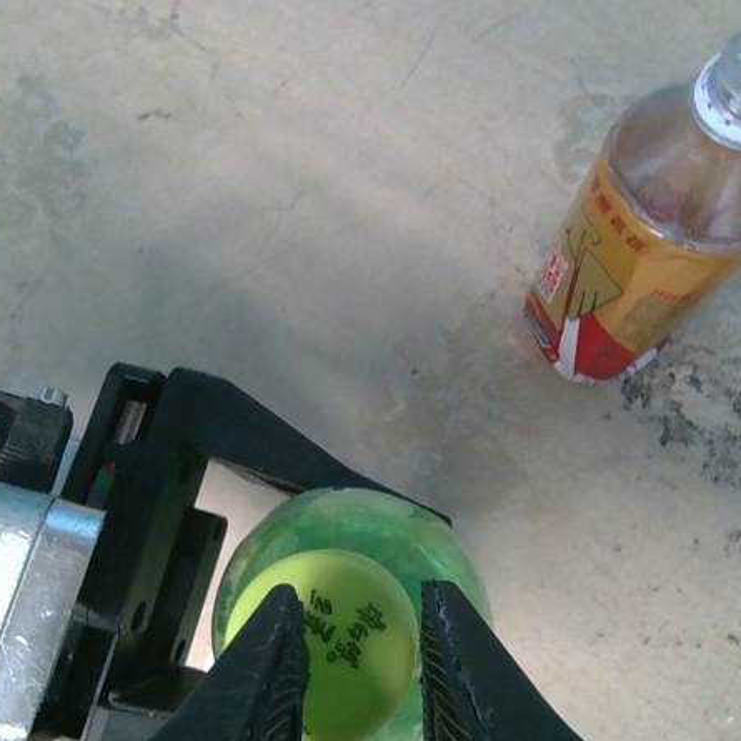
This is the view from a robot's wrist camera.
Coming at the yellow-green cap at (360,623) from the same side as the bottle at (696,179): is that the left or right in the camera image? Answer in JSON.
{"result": "right"}
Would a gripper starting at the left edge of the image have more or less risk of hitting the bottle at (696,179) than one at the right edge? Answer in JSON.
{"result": "less"}
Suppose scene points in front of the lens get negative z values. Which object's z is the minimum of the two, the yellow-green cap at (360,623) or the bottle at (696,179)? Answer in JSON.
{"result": "the bottle"}
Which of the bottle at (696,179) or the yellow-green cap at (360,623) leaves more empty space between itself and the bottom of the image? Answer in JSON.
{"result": "the bottle"}
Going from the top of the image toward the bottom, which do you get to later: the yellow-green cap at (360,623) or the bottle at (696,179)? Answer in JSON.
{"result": "the yellow-green cap"}
